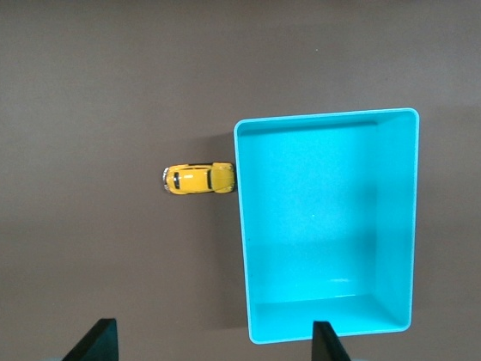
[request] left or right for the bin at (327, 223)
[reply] right
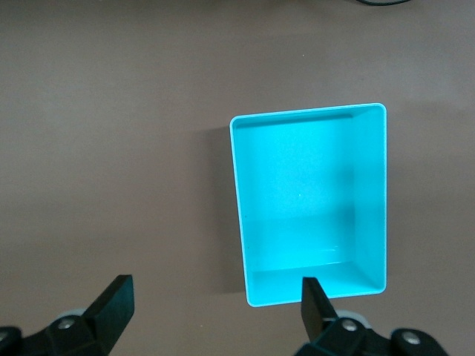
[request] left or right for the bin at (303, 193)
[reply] right
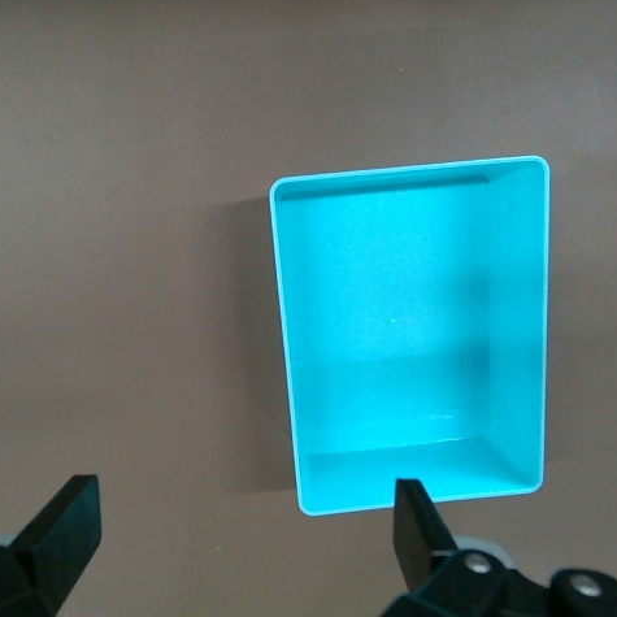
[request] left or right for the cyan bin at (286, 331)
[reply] right
